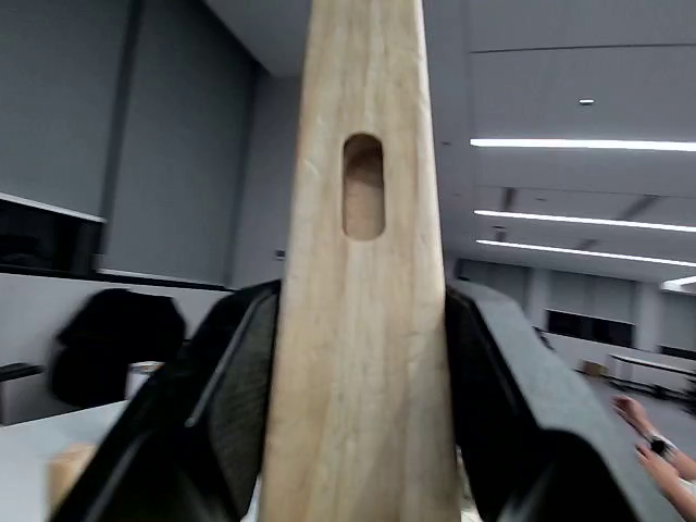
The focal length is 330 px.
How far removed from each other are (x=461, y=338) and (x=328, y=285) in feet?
0.103

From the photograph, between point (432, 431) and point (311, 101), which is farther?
point (311, 101)

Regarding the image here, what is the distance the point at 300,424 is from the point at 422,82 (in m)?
0.092

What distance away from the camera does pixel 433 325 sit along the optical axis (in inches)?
2.90

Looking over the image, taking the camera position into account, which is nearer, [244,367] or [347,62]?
[244,367]

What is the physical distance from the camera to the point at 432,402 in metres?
0.070

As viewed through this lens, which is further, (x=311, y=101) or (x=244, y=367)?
(x=311, y=101)

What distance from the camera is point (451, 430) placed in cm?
6.9

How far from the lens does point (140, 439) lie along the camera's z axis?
0.162 feet

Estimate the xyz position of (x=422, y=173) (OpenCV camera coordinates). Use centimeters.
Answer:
(1.7, -2.6, 8.3)

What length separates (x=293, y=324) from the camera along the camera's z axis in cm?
7.5

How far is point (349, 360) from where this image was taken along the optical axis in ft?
0.237

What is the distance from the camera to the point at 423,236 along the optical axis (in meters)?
0.079

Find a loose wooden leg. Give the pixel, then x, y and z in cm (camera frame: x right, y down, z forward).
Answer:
[365,129], at (0.3, -3.8, 8.7)

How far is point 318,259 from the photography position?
0.079m

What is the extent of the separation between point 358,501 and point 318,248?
0.054 meters

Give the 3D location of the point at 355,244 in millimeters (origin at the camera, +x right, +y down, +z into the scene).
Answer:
(0, -8, 79)
